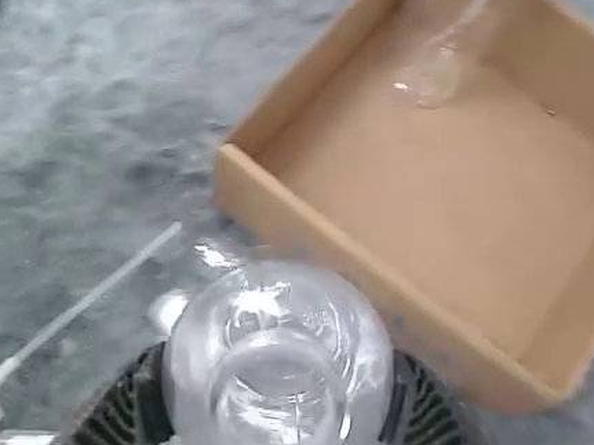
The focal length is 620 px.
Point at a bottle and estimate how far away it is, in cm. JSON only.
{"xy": [279, 358], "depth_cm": 11.7}
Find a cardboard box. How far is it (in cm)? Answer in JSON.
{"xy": [499, 218], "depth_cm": 31.9}
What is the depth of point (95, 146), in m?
0.287
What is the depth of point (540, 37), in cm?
31.7
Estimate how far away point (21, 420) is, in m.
0.245
